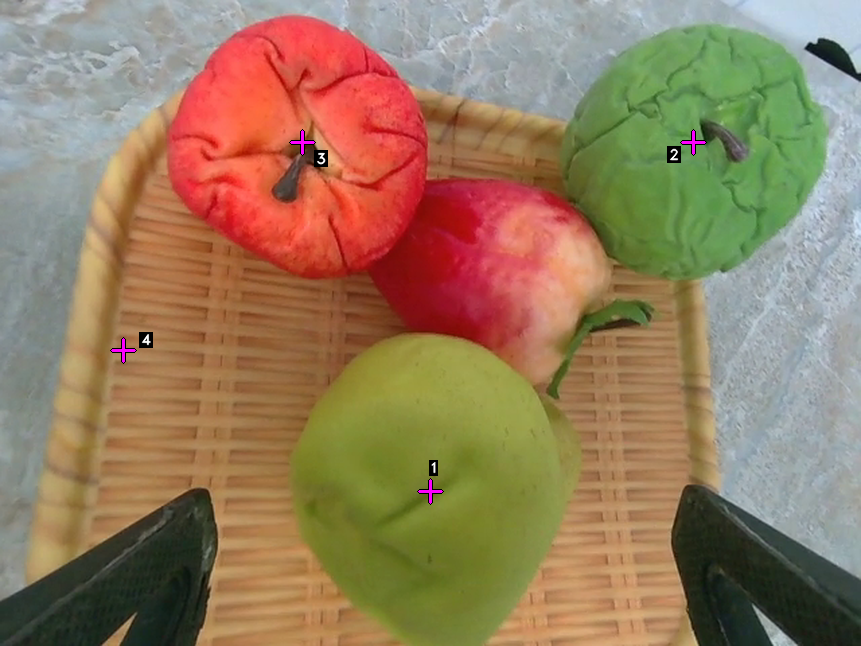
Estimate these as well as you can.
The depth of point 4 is 13.5 centimetres.
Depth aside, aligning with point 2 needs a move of 6.2 centimetres right and 5.6 centimetres up.
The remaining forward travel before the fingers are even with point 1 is 0.7 centimetres.
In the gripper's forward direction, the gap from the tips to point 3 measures 4.9 centimetres.
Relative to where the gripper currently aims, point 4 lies 8.3 centimetres left and 0.7 centimetres up.
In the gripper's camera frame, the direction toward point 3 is up.
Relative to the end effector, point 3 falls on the left.
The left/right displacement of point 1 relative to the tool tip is 0.3 centimetres left.
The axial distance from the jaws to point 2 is 6.9 centimetres.
